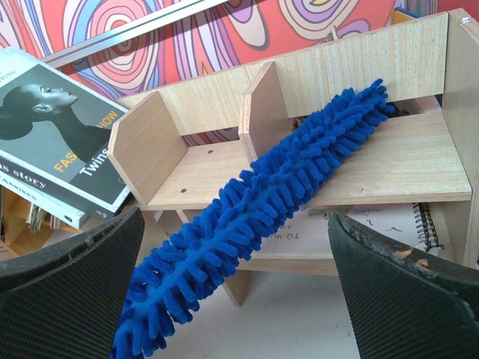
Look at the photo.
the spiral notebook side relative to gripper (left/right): right
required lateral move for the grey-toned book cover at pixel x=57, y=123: left
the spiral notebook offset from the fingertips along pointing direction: 11.9 centimeters
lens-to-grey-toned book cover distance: 41.0 centimeters
